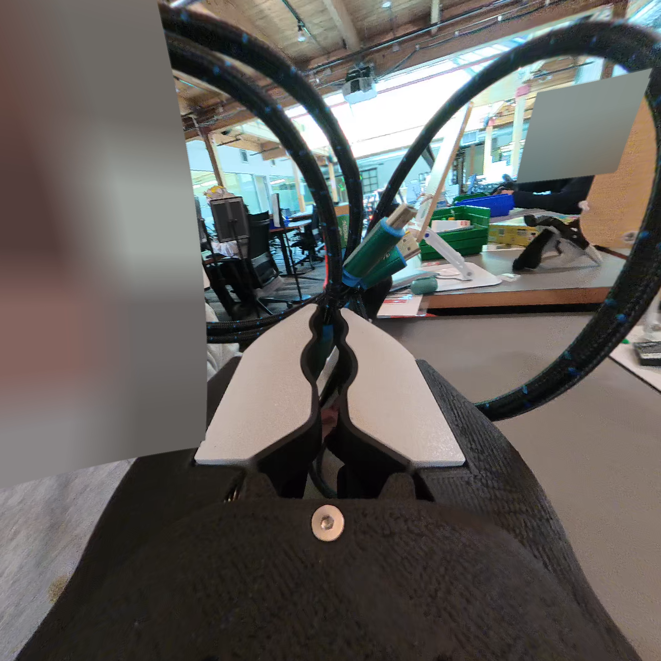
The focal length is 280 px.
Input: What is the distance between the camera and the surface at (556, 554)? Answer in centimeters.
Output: Roughly 4.9 centimeters from the viewpoint.
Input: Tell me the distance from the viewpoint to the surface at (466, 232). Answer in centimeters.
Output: 83.5 centimeters from the camera.
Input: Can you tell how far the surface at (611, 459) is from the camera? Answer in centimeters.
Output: It's 27.1 centimeters away.
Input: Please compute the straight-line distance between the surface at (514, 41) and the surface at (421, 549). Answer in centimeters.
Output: That's roughly 706.1 centimeters.
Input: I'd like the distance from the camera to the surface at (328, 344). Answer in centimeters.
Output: The depth is 14.8 centimeters.
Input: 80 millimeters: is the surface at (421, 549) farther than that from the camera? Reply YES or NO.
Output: NO
